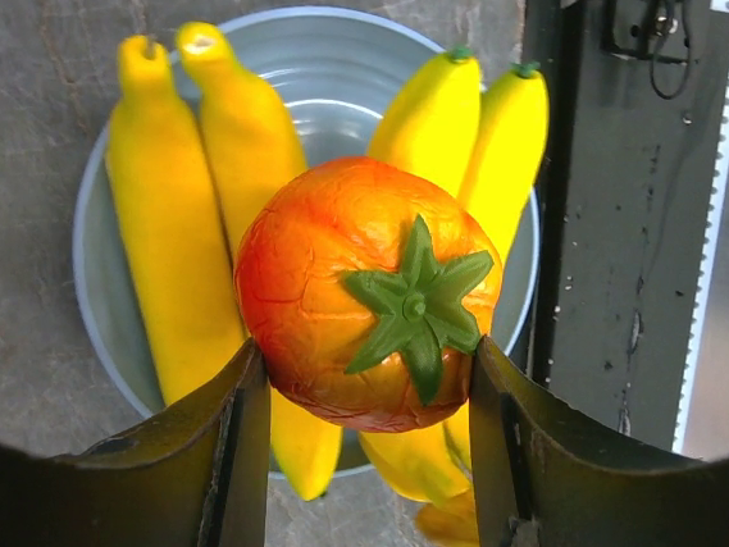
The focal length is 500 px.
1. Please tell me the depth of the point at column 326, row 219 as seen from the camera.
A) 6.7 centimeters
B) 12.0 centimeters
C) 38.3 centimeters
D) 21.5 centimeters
B)
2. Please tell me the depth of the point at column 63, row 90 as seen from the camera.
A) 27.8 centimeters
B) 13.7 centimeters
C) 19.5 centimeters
C)
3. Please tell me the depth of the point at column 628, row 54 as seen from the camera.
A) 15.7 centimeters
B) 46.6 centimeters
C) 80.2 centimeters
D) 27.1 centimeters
D)
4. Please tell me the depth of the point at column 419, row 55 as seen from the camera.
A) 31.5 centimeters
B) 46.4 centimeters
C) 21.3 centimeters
C)
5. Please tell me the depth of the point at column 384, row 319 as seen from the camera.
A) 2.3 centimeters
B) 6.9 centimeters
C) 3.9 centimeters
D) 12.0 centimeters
D)
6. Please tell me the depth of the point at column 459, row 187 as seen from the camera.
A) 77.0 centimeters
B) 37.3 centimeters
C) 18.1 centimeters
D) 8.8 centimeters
C)
